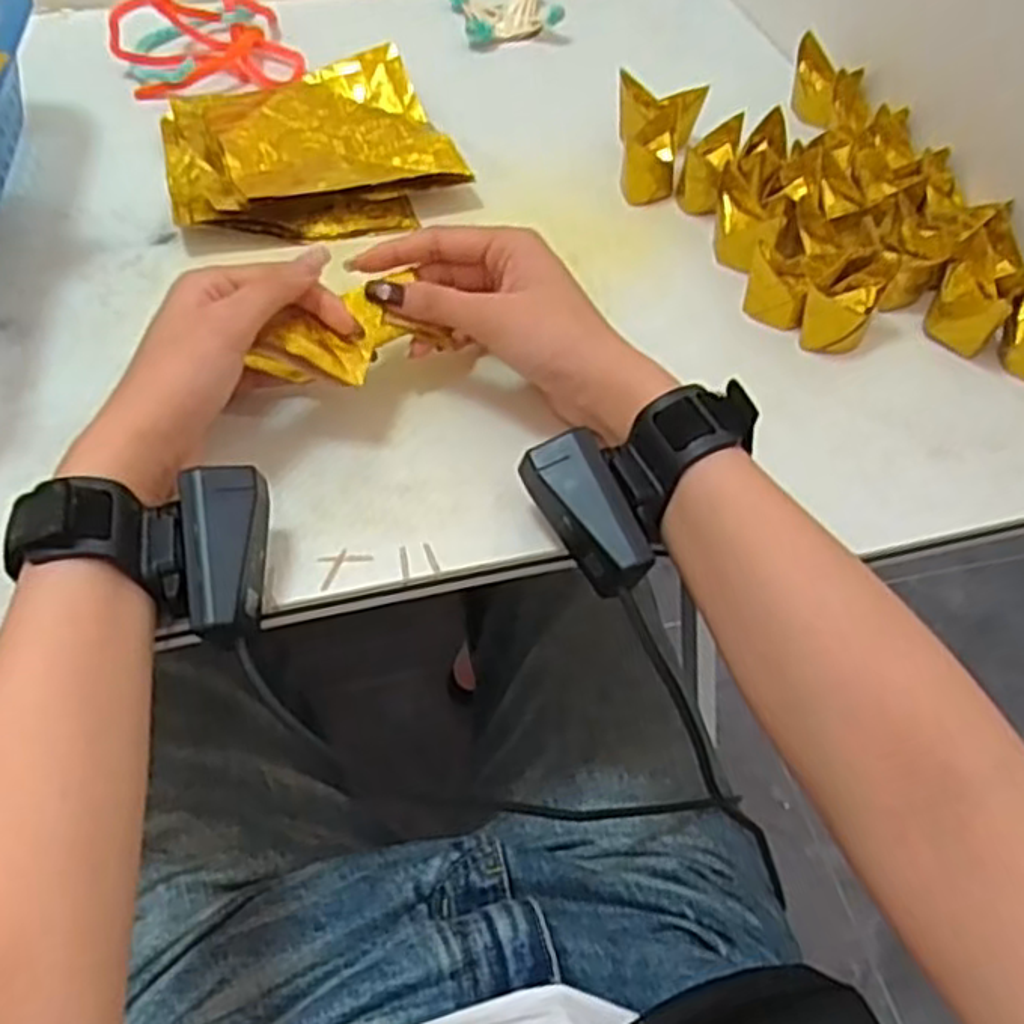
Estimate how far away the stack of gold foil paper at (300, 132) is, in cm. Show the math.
Opposite edges: (172, 216), (453, 142)
True span ~ 18.4 cm
Span in the image = sqrt((453 - 172)**2 + (216 - 142)**2) = 291 px
Focal length ~ 930 px
Distance = focal length * true span / span in the image = 930 * 18.4 / 291 = 58.8 cm
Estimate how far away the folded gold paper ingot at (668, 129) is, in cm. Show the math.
Opposite edges: (629, 72), (629, 204)
True span ~ 8.6 cm
Span in the image = 204 - 72 = 132 px
Distance = focal length * true span / span in the image = 930 * 8.6 / 132 = 60.6 cm
